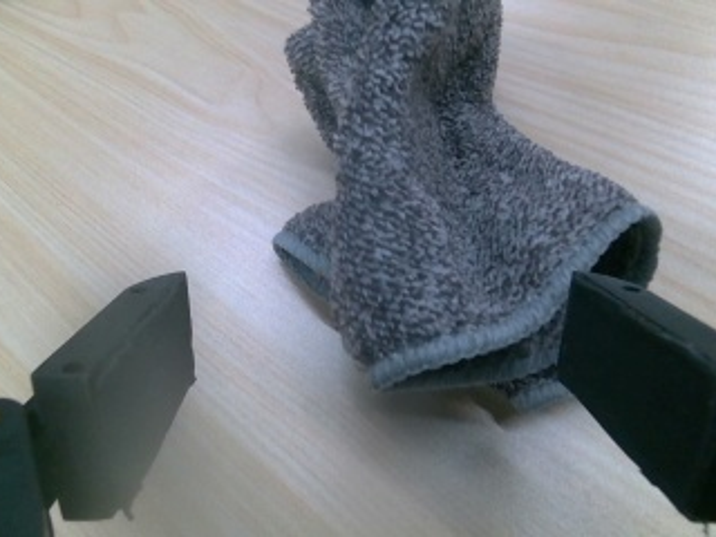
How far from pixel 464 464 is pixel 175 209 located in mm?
136

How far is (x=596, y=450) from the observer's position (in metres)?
0.138

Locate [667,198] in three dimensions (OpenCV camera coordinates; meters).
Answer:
(0.109, -0.025, 0.176)

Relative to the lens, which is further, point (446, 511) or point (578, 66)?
point (578, 66)

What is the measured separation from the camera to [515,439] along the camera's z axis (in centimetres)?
14.1

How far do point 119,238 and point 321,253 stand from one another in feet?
0.292

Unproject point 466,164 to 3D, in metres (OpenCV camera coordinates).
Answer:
(0.035, -0.034, 0.162)

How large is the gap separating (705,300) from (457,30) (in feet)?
0.374

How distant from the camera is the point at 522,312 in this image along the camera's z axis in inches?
4.26

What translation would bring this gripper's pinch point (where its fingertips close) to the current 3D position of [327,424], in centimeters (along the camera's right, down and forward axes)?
(-1.2, 3.8, 3.2)

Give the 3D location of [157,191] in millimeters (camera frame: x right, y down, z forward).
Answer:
(-80, -31, 190)

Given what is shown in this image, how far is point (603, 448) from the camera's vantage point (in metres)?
0.139

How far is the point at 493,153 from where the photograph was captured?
163 mm

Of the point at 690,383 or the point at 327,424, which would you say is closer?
the point at 690,383

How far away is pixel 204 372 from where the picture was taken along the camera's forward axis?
154mm

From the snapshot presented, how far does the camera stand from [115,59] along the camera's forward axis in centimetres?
23.0

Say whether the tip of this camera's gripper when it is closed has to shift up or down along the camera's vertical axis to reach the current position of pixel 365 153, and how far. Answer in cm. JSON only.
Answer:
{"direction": "up", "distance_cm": 3.4}

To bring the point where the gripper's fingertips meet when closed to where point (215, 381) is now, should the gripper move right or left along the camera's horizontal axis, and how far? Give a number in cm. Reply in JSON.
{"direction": "left", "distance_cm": 4.8}

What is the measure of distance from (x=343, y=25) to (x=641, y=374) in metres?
0.114

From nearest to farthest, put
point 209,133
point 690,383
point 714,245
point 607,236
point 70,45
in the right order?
point 690,383, point 607,236, point 714,245, point 209,133, point 70,45

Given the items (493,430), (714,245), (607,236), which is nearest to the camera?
(607,236)

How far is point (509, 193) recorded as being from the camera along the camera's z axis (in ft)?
0.470

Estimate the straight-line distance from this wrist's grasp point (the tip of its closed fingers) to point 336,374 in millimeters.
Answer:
47

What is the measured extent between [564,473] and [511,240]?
0.219 ft

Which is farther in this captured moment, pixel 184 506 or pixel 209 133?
pixel 209 133

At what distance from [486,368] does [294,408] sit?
2.36 inches

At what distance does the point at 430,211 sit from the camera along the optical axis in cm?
11.1
